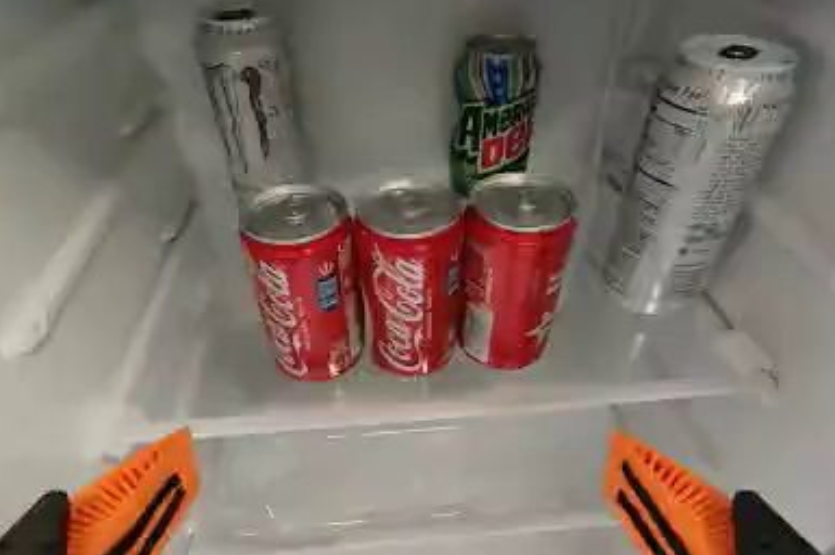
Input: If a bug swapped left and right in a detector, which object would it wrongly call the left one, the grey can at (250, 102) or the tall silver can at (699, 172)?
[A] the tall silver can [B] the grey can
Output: A
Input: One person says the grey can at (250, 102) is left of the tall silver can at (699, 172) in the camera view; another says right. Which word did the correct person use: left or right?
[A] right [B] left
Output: B
